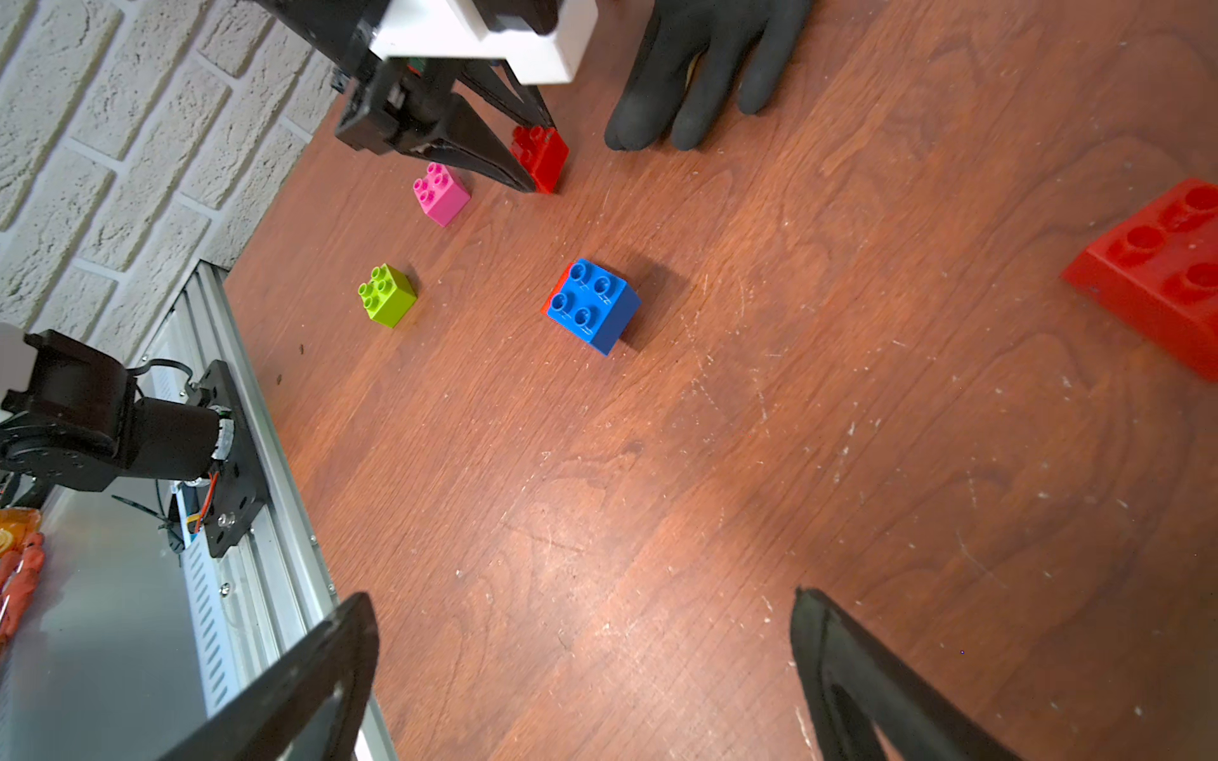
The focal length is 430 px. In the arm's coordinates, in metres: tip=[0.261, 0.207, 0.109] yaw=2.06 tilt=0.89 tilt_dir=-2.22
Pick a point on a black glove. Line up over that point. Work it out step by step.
Black glove: pixel (720, 27)
Where the gripper would land: (701, 574)
Gap right in the picture ≈ 0.035 m
Gap up in the picture ≈ 0.252 m
Picture right, in the arm's axes = (cos(yaw), sin(yaw)) = (cos(2.06), sin(2.06)) = (-0.470, 0.883)
Picture up, in the arm's axes = (-sin(yaw), cos(yaw)) = (-0.883, -0.470)
Move = gap right × picture right + gap up × picture up = 0.035 × (-0.470, 0.883) + 0.252 × (-0.883, -0.470) = (-0.239, -0.088) m
New position = tip + move = (0.261, 0.207) + (-0.239, -0.088) = (0.022, 0.119) m
Distance to move = √((-0.239)² + (-0.088)²) = 0.255 m
Lined up to begin with (within 0.02 m)? 0.255 ≥ 0.02, so no
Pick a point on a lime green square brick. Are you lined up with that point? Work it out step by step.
Lime green square brick: pixel (387, 294)
Where the gripper would land: (701, 574)
Gap right in the picture ≈ -0.210 m
Gap up in the picture ≈ 0.165 m
Picture right, in the arm's axes = (cos(yaw), sin(yaw)) = (cos(2.06), sin(2.06)) = (-0.470, 0.883)
Picture up, in the arm's axes = (-sin(yaw), cos(yaw)) = (-0.883, -0.470)
Move = gap right × picture right + gap up × picture up = -0.210 × (-0.470, 0.883) + 0.165 × (-0.883, -0.470) = (-0.047, -0.263) m
New position = tip + move = (0.261, 0.207) + (-0.047, -0.263) = (0.214, -0.056) m
Distance to move = √((-0.047)² + (-0.263)²) = 0.267 m
Lined up (within 0.02 m)? 0.267 ≥ 0.02, so no
